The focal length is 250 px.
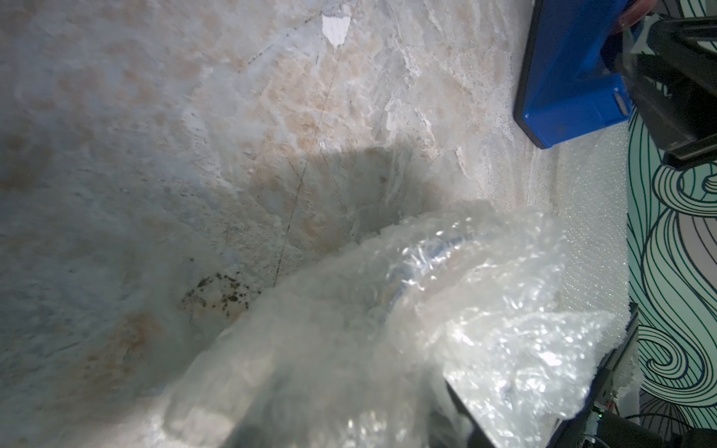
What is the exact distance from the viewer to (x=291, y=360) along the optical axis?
83mm

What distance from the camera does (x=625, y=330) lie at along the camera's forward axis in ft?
1.619

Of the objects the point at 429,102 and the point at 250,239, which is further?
the point at 429,102

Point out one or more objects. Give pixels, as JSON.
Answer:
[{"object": "bubble wrap", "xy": [446, 311]}]

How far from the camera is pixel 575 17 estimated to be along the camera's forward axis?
0.713 feet

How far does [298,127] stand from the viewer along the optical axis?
4.98 inches

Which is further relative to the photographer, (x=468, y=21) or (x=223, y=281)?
(x=468, y=21)

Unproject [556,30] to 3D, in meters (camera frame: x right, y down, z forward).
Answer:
(0.183, -0.167, 0.226)

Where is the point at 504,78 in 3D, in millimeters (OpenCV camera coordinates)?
(135, -125, 224)

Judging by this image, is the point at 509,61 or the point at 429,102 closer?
the point at 429,102

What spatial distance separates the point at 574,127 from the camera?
22.6cm

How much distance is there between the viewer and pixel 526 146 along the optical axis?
9.75 inches

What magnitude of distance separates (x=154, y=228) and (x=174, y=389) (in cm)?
6.2

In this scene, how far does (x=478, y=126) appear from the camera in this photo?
0.206 metres

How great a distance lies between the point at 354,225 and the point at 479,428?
10.0cm

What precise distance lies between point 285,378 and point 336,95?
0.127m

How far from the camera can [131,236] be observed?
0.310 ft

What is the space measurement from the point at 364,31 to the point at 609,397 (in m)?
0.564
